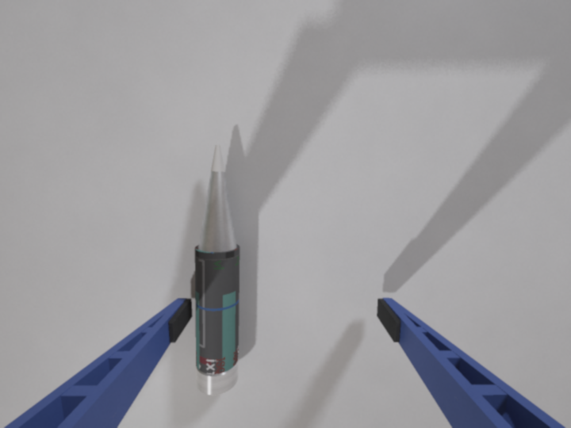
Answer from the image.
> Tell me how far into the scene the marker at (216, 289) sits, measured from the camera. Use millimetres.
I'd estimate 106 mm.
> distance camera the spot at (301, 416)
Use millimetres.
Its depth is about 136 mm.
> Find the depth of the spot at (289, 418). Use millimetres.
The spot at (289, 418) sits about 136 mm away.
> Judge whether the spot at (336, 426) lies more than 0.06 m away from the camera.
Yep.
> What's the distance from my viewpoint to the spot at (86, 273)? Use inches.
Around 4.9 in.
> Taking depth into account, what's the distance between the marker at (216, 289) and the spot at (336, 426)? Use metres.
About 0.102 m apart.
